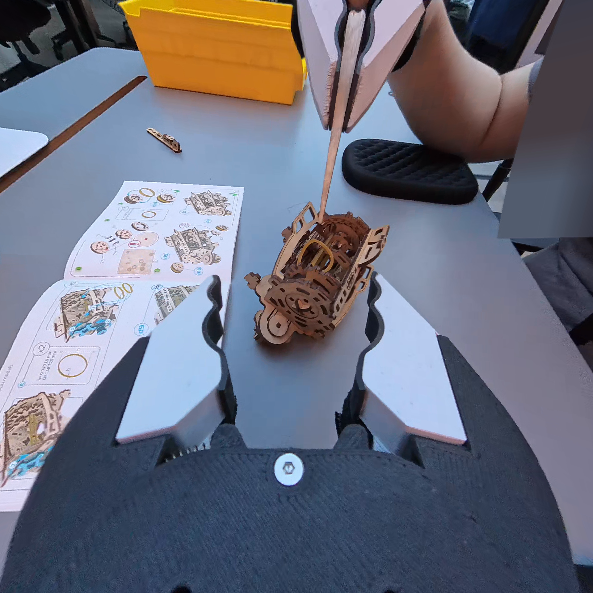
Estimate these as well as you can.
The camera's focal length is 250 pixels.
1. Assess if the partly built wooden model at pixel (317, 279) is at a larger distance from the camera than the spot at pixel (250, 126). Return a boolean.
False
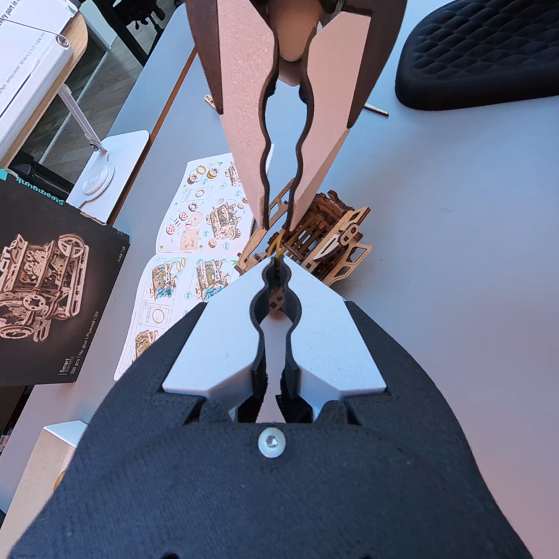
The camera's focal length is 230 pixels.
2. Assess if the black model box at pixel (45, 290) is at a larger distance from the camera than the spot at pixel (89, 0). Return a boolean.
False
